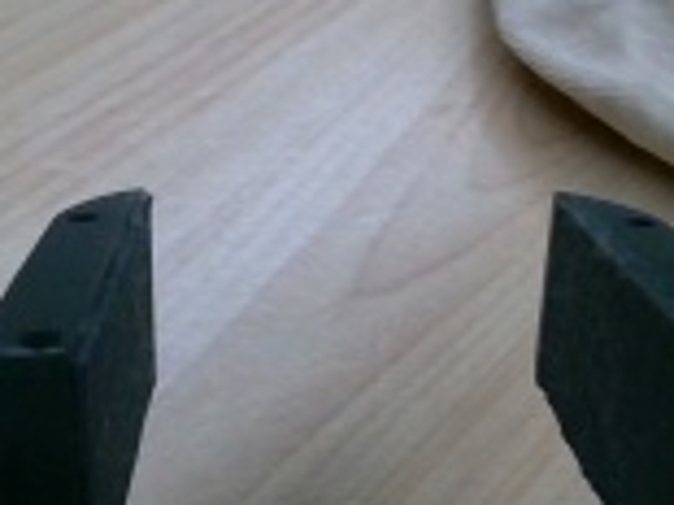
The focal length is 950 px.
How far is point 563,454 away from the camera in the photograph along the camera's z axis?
5.70 inches

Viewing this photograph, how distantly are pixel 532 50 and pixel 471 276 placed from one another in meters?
0.05

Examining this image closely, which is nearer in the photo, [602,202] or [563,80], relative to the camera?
[602,202]

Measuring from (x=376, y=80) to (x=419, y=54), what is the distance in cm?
1.1

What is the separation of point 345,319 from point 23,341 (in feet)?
0.28

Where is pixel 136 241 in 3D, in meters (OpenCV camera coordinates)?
(-0.020, -0.001, 0.093)

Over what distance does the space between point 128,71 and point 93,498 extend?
0.12 meters

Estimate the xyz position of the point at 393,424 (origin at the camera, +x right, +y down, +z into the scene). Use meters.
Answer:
(0.008, 0.026, 0.144)

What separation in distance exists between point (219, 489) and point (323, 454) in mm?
16

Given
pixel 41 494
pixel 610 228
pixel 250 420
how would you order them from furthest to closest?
pixel 250 420
pixel 610 228
pixel 41 494

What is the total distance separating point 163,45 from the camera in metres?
0.18

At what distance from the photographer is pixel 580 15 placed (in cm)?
19.1

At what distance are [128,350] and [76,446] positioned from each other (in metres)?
0.02

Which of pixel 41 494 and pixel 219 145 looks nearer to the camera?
pixel 41 494

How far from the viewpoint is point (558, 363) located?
0.10 meters

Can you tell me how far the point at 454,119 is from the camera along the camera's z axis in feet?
0.58

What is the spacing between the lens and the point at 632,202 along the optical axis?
0.560 ft

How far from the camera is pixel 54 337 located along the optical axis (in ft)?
0.24

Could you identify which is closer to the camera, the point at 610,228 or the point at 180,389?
the point at 610,228

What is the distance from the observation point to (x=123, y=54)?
0.577 ft

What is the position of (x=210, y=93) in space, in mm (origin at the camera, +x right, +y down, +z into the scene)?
(-24, -29, 173)

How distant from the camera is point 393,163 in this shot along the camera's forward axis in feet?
0.56

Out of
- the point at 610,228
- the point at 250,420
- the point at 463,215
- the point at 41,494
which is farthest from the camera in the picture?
the point at 463,215
